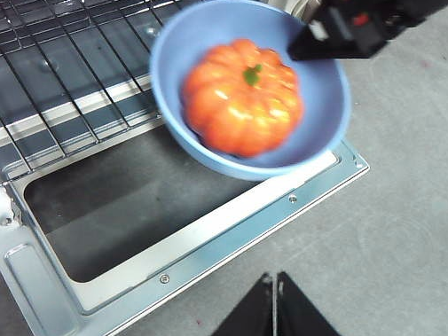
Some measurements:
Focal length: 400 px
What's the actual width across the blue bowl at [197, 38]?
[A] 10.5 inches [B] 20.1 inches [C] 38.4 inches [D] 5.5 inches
[D]
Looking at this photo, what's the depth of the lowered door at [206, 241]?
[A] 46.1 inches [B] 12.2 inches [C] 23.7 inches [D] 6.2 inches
[B]
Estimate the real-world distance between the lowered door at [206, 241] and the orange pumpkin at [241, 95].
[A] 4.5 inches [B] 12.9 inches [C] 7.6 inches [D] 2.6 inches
[A]
